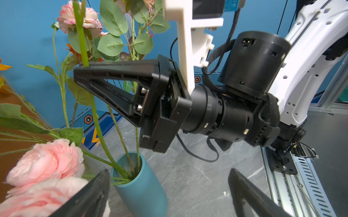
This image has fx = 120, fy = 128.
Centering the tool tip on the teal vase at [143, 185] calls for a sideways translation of 5.1 cm to the left.
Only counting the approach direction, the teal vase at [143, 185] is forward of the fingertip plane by 9.2 cm.
